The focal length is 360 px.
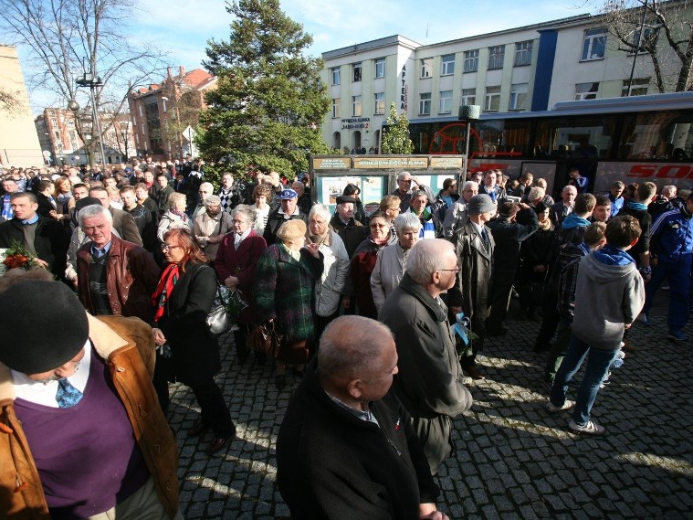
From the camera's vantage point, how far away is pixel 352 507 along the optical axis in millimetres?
1315

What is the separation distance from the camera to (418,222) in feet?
11.2

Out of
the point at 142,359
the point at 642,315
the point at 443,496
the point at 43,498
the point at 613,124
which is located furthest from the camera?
the point at 613,124

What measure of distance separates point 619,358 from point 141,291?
4.85 m

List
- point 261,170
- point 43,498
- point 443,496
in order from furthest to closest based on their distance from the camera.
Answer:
point 261,170 → point 443,496 → point 43,498

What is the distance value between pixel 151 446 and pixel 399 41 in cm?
3519

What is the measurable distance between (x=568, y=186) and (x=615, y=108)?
7092mm

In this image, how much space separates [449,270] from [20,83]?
4233cm

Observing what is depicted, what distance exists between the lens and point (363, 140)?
3471cm

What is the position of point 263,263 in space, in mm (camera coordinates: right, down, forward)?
(-831, 35, 3663)

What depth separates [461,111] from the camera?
9845mm

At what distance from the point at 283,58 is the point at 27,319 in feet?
46.1

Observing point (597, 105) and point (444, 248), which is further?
point (597, 105)

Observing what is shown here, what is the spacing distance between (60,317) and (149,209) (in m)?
5.64

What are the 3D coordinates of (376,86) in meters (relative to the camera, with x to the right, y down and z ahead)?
(2.81, -16.01, 33.27)

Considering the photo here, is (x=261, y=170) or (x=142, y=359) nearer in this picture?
(x=142, y=359)

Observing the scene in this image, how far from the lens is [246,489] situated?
2.80m

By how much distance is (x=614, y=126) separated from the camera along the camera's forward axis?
10.5m

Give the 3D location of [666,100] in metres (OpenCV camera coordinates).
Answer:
(8.72, -4.34, 9.60)

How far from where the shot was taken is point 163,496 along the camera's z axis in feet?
6.24

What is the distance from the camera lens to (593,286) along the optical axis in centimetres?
305

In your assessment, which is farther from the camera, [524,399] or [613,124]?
[613,124]

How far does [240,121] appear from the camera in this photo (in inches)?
507
